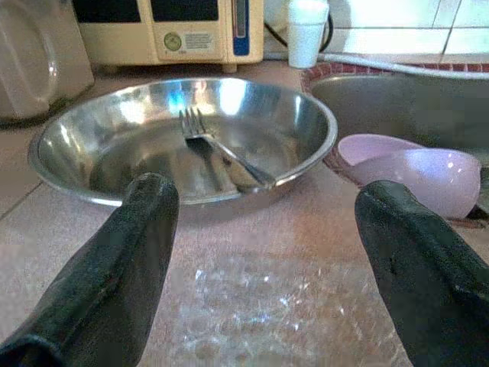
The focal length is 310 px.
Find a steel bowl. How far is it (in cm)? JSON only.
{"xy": [121, 135], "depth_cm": 23.5}
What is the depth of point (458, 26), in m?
0.47
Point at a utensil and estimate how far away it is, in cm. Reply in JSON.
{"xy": [442, 177], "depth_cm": 28.6}
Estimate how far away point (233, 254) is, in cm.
14.8
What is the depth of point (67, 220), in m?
0.17
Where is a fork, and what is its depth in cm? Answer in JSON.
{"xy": [194, 130], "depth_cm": 24.6}
